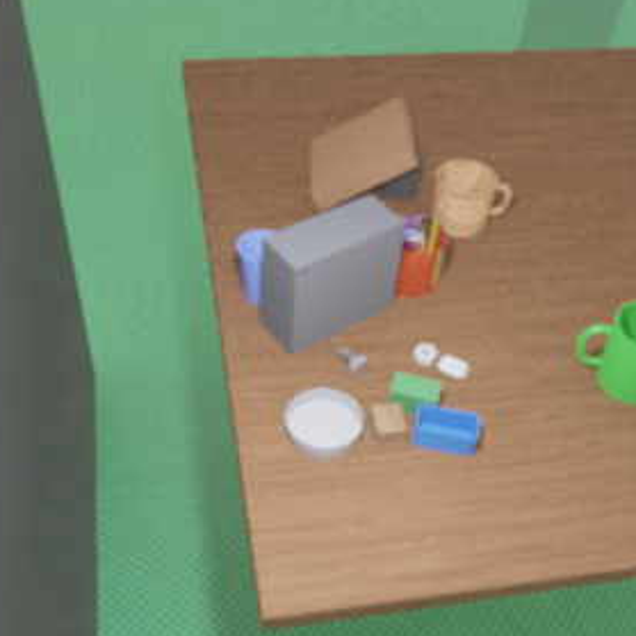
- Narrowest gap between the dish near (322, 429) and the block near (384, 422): 0.014 m
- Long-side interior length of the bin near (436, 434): 0.072 m
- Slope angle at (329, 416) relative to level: 1 deg
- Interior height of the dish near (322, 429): 0.019 m
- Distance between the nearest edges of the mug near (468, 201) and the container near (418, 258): 0.080 m
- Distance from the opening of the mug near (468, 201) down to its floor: 0.076 m
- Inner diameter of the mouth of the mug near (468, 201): 0.091 m
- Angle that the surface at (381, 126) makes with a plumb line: 57 deg
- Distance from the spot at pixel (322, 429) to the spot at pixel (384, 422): 0.077 m
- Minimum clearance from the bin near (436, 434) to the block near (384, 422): 0.010 m
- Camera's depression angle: 43 deg
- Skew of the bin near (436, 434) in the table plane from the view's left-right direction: 12 deg
